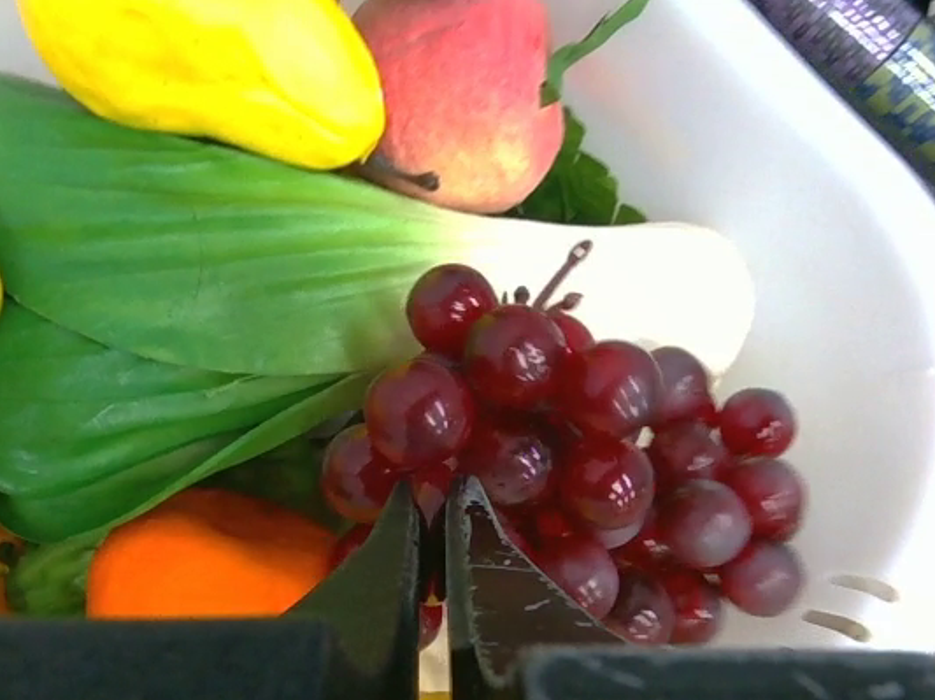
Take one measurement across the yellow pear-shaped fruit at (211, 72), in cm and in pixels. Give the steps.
Physical span ~ 7.7 cm
Opposite edges: (53, 72), (376, 72)
Span in pixels = 376 - 53 = 323 px
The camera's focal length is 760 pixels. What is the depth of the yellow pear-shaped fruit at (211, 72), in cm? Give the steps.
Depth = focal length * physical span / span in pixels = 760 * 7.7 / 323 = 18.1 cm
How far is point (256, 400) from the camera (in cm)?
19.2
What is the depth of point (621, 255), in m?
0.214
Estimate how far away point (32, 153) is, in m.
0.183
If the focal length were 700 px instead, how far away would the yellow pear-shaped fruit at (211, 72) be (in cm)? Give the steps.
Depth = focal length * physical span / span in pixels = 700 * 7.7 / 323 = 16.7 cm
